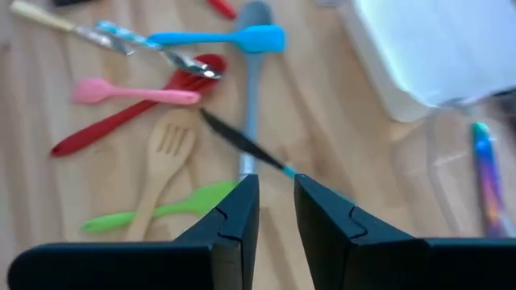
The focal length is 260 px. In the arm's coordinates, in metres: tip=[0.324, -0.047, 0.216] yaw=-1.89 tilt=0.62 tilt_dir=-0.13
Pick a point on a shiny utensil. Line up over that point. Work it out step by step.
Shiny utensil: at (484, 157)
Going straight down, the gripper lands at: (289, 202)
Gap right in the picture ≈ 0.231 m
Gap up in the picture ≈ 0.052 m
Picture right, in the arm's axes = (cos(yaw), sin(yaw)) = (cos(-1.89), sin(-1.89)) = (-0.314, -0.949)
Picture up, in the arm's axes = (-sin(yaw), cos(yaw)) = (0.949, -0.314)
Move = gap right × picture right + gap up × picture up = 0.231 × (-0.314, -0.949) + 0.052 × (0.949, -0.314) = (-0.023, -0.236) m
Goal = tip + move = (0.324, -0.047) + (-0.023, -0.236) = (0.301, -0.283) m
Distance to move = √((-0.023)² + (-0.236)²) = 0.237 m
Lined up to begin with (within 0.02 m)? 0.237 ≥ 0.02, so no
